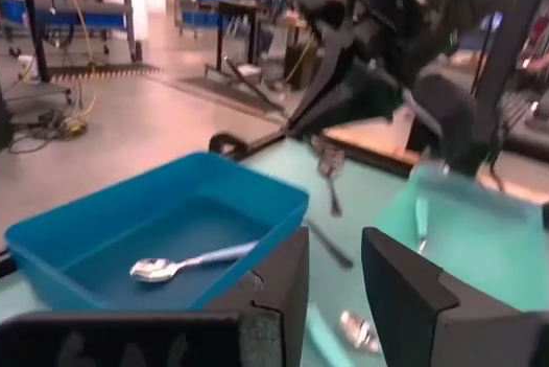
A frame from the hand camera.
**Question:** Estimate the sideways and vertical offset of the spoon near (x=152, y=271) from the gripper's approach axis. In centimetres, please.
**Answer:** Go 16.6 cm to the left and 14.6 cm down.

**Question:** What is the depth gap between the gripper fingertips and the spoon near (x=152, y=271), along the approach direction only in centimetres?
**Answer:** Around 19.3 cm forward.

